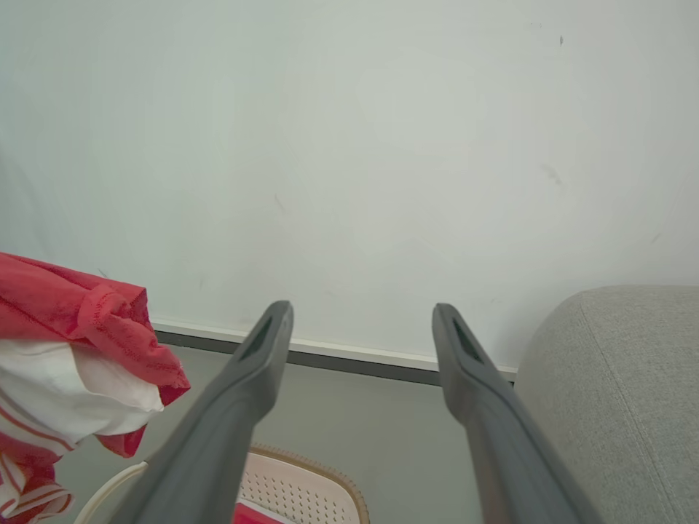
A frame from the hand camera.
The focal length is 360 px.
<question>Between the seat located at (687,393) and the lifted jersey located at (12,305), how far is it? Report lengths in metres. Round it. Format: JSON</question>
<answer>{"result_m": 0.47}</answer>
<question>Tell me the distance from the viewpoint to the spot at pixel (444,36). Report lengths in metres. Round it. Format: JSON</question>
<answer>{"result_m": 0.46}</answer>
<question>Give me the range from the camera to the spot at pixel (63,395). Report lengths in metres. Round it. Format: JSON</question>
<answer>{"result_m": 0.22}</answer>
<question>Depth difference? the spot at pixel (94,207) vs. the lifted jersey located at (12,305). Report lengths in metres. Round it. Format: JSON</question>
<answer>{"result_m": 0.54}</answer>
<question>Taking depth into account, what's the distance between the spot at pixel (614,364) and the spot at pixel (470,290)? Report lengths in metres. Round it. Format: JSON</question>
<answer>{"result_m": 0.31}</answer>
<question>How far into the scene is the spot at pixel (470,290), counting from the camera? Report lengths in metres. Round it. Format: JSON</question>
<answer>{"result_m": 0.60}</answer>
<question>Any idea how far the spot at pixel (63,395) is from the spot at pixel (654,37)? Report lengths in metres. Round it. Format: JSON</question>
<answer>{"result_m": 0.67}</answer>
